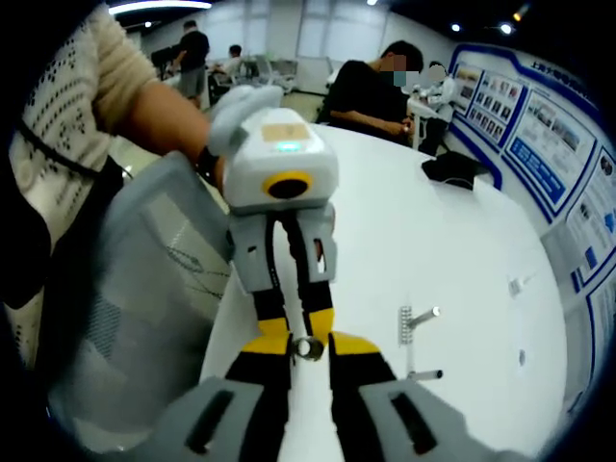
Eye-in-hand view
Q: What's the camera depth reading for the point at x=253, y=118? No need to be exact.
A: That's 0.10 m.
Q: How far is it from the point at x=173, y=117 over to the point at x=323, y=79? No need to be exact.
A: That's roughly 4.45 m.
Q: In this image, is the point at x=318, y=374 over 0.3 m away from the camera? Write 1 for yes and 0 for no.
A: 0
Q: Depth ordering question: the point at x=232, y=207 in front of the point at x=323, y=79 relative to the camera? Write 1 for yes and 0 for no.
A: 1
Q: Please determine how far apart the point at x=318, y=374 and the point at x=232, y=207 are. No need to be exact.
A: Estimated: 0.19 m.
